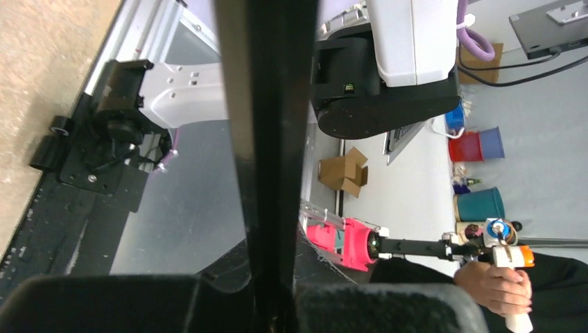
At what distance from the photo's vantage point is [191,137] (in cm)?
55.6

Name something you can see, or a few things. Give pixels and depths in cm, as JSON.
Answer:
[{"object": "dark shaft", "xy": [267, 139], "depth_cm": 4.8}]

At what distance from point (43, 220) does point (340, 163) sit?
2172 mm

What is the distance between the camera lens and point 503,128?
2.406 metres

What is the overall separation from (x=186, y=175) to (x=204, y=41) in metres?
0.285

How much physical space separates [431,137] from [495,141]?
45.1cm

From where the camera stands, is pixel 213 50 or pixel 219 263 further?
pixel 213 50

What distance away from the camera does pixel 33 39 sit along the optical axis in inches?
15.07

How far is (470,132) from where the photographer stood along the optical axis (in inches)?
99.97

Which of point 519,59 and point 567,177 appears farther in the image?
point 519,59

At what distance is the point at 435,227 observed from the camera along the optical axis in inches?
85.53

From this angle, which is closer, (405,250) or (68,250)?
(68,250)

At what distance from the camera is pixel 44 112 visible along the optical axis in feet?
1.250

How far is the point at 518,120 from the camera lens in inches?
93.17

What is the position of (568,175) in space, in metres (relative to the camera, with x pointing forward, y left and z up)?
(2.060, -1.889, -0.047)

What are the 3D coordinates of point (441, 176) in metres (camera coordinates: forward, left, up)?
(2.283, -1.097, -0.057)

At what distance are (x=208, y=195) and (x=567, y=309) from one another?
32.90 inches

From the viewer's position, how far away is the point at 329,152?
106.42 inches
